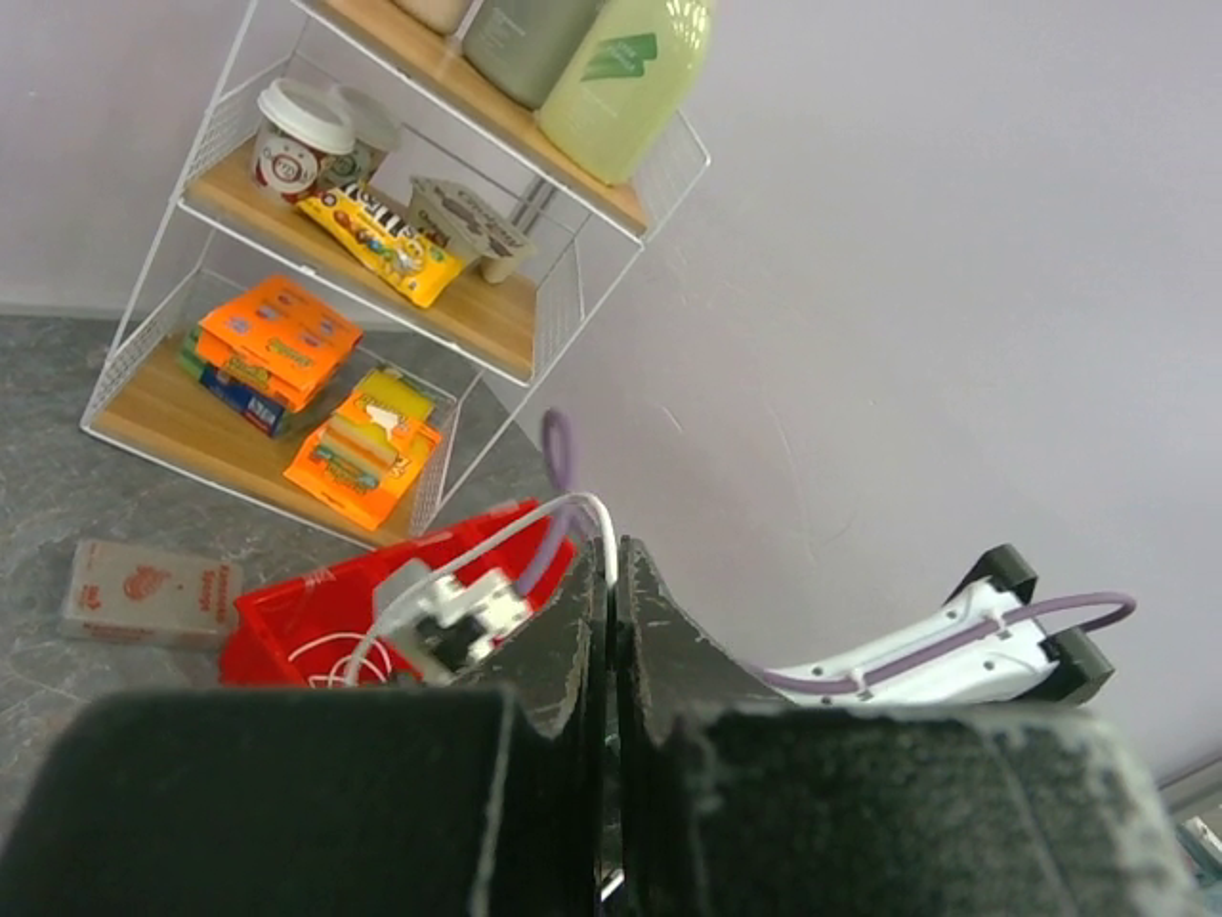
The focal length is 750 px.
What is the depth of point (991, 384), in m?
0.78
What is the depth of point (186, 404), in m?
0.70
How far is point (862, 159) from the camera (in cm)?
82.5
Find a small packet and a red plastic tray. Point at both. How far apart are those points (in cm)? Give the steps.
Small packet: at (363, 220), depth ≈ 59.0 cm
Red plastic tray: at (281, 616), depth ≈ 56.7 cm
Difference in the image plane ≈ 31.3 cm
Depth difference = 59.0 − 56.7 = 2.3 cm
Distance = √(difference in the image plane² + depth difference²) = √(31.3² + 2.3²) = 31.4 cm
